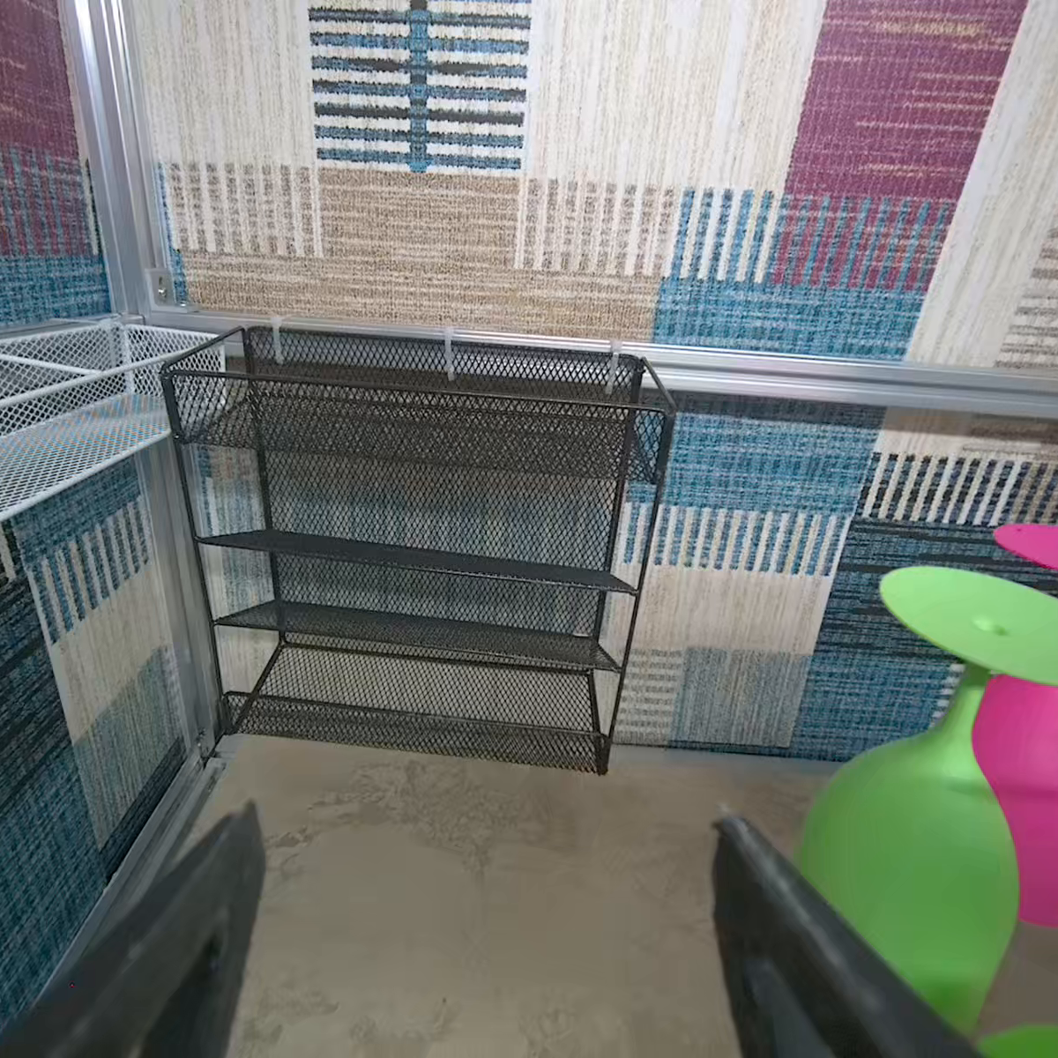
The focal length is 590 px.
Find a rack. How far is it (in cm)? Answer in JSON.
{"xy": [415, 479], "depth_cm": 55.2}
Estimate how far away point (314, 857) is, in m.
0.500
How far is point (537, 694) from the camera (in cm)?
58.2
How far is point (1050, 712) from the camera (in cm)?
28.1
